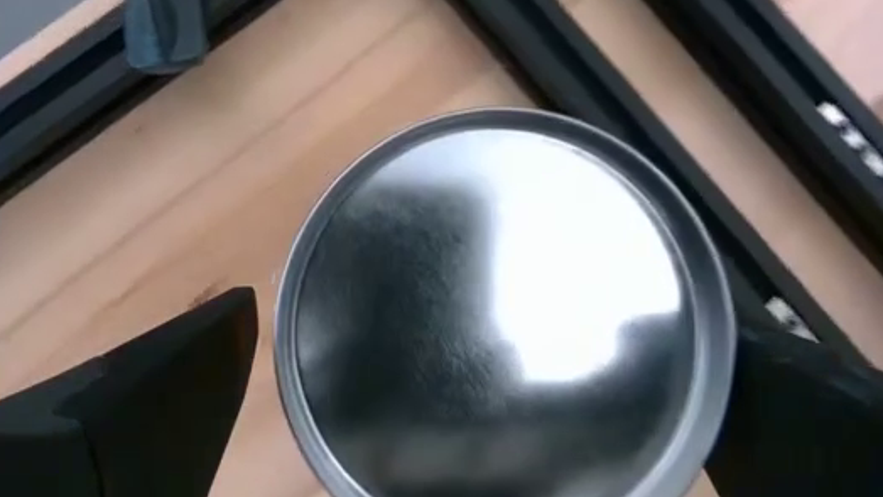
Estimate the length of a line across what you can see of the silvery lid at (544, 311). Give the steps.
Actual size ≈ 7.0 cm
Opposite edges: (276, 311), (733, 311)
Apparent size = 733 - 276 = 457 px
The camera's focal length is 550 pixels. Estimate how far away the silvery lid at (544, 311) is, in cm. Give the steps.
Depth = focal length * actual size / apparent size = 550 * 7.0 / 457 = 8.4 cm
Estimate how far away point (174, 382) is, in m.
0.075
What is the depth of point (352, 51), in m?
0.188
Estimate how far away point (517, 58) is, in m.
0.180
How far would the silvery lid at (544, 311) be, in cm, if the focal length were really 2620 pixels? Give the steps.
Depth = focal length * actual size / apparent size = 2620 * 7.0 / 457 = 40.1 cm
